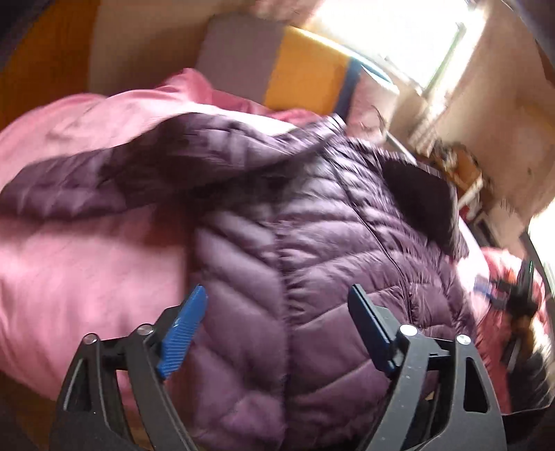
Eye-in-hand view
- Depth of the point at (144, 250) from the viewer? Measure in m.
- 0.197 m
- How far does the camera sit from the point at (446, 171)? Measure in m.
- 1.500 m
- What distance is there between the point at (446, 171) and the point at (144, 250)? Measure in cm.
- 223.8 cm
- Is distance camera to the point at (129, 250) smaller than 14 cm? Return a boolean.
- False
